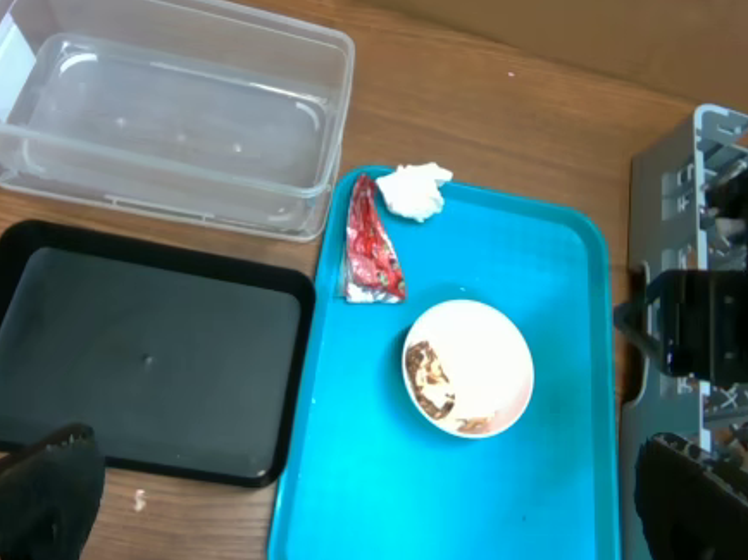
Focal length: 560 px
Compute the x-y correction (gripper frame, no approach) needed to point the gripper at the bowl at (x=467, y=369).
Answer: 8.8 cm to the right, 24.8 cm down.
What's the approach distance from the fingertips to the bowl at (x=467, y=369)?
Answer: 34.8 cm.
